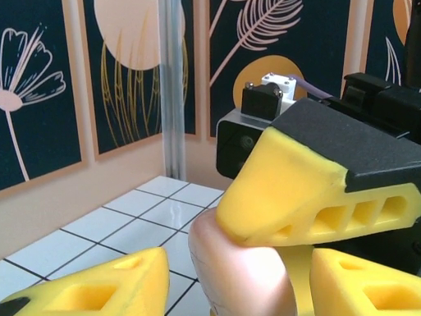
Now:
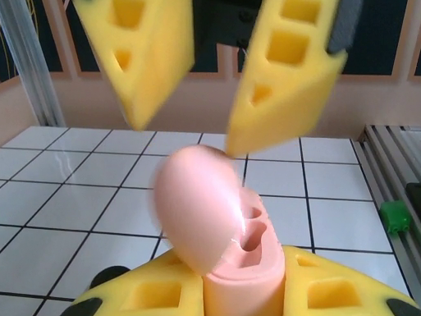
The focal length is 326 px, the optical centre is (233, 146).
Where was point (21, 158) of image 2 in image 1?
[149, 201]
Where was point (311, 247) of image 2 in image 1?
out of view
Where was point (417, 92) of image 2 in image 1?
out of view
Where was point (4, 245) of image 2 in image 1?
hidden
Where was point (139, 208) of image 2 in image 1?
hidden
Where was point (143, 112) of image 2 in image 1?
moved
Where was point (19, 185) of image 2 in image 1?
[144, 224]
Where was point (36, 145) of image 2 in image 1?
[161, 193]
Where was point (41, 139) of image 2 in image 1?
[166, 188]
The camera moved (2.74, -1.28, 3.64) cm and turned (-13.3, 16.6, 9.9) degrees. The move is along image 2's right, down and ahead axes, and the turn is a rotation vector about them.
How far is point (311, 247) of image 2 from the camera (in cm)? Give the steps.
Same point in image 1: out of view, so can't triangulate
Estimated depth ≈ 41.3 cm
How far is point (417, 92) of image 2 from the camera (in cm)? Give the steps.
Same point in image 1: out of view, so can't triangulate
Estimated depth ≈ 65.4 cm
